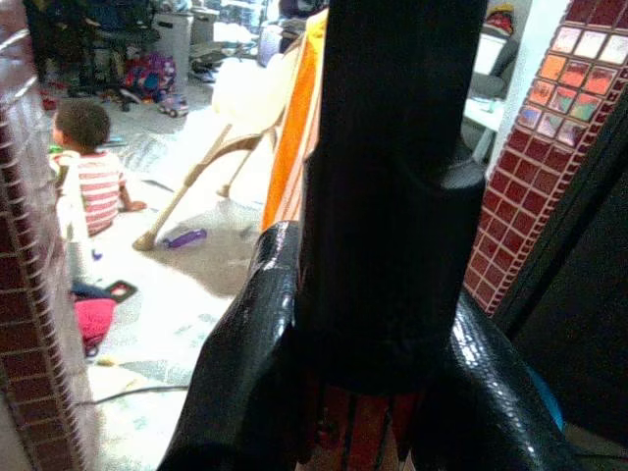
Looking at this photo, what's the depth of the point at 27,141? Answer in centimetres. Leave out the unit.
43.8
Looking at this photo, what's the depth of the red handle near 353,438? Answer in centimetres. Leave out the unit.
6.4
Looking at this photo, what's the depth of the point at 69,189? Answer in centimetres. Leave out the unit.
88.4
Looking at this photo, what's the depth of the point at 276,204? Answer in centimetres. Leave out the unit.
111.9
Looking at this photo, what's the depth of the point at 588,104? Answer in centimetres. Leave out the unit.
71.5
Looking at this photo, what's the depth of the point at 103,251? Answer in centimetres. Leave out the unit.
126.1
